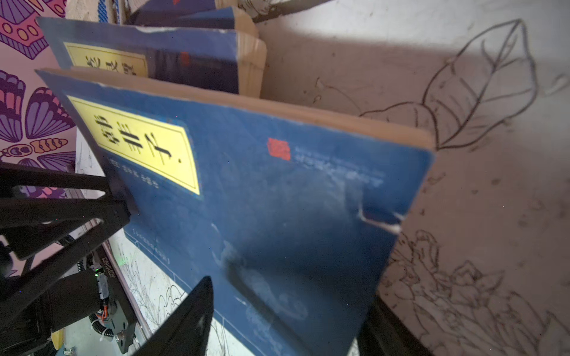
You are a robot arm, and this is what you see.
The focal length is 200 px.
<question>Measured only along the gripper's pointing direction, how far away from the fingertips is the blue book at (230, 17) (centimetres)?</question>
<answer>6.1</answer>
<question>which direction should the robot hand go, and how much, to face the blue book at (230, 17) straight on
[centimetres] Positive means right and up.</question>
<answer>-2.3, 10.8</answer>
